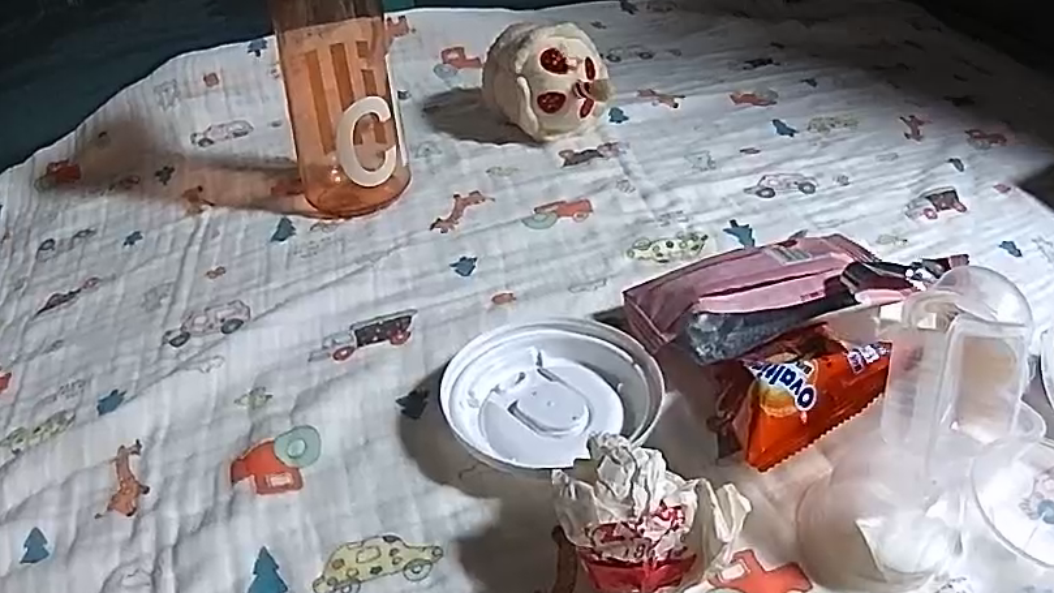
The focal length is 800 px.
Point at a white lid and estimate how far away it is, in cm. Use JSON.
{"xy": [529, 390], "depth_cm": 36.1}
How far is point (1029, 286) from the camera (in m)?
0.418
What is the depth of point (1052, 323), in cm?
39.2
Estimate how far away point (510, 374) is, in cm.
37.2
